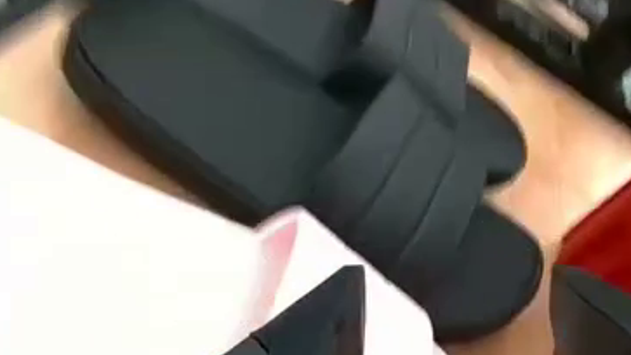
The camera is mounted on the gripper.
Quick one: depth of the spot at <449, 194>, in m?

From the viewpoint of this photo, the spot at <449, 194> is 0.256 m away.

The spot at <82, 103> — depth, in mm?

Seen from the camera, the spot at <82, 103> lies at a depth of 259 mm.

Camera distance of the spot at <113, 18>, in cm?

In this image, the depth of the spot at <113, 18> is roughly 27.0 cm.

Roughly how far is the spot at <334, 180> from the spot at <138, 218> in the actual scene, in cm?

Between the spot at <334, 180> and the spot at <138, 218>, the distance is 7.4 cm.

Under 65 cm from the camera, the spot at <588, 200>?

Yes.

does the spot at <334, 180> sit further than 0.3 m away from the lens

No.

